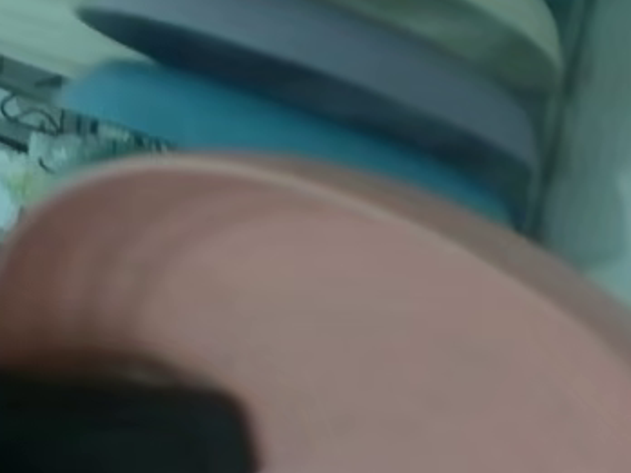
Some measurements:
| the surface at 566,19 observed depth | 44.0 centimetres |
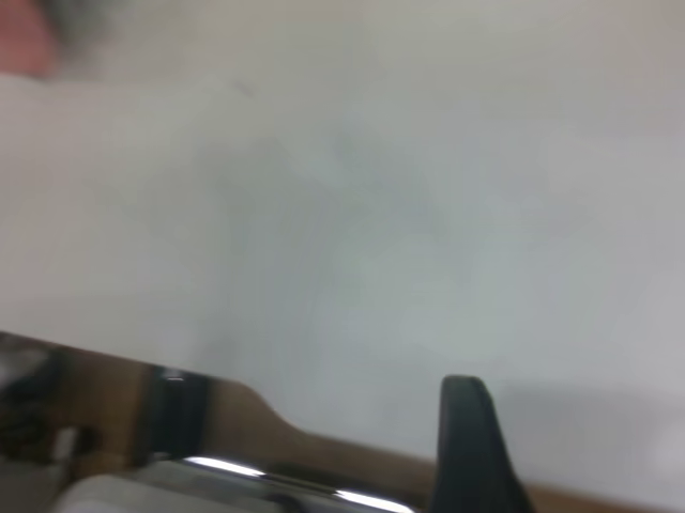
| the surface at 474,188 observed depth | 49.1 centimetres |
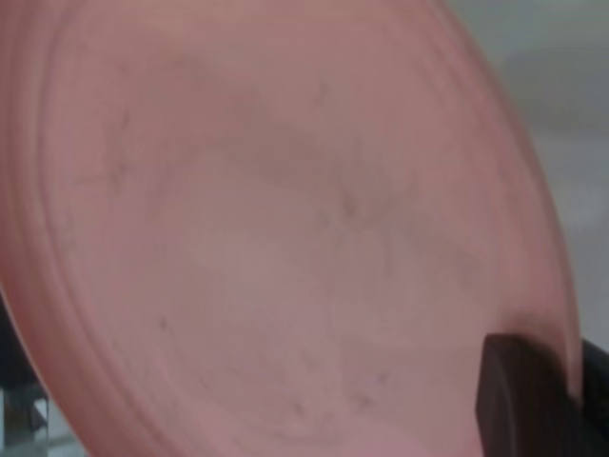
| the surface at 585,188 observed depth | 17.7 centimetres |
